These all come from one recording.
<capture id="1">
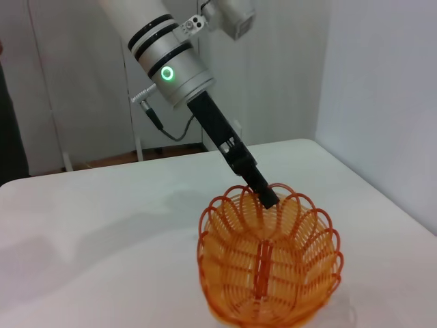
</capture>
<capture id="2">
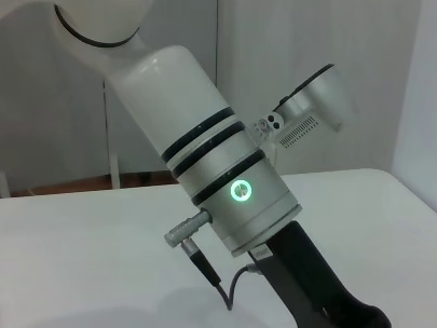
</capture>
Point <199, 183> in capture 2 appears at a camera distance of 42.6cm.
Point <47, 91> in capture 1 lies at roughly 185.1cm from the camera.
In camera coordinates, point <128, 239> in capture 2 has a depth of 71.5cm.
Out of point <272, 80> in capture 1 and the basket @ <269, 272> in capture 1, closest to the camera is the basket @ <269, 272> in capture 1.
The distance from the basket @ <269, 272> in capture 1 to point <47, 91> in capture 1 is 168.0cm.
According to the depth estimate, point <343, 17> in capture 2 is 127.3cm from the camera.
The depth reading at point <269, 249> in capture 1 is 48.0cm.
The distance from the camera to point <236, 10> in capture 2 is 193.9cm.
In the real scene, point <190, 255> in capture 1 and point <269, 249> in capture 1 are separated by 13.2cm, point to point.
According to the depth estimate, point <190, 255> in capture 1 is 56.3cm from the camera.
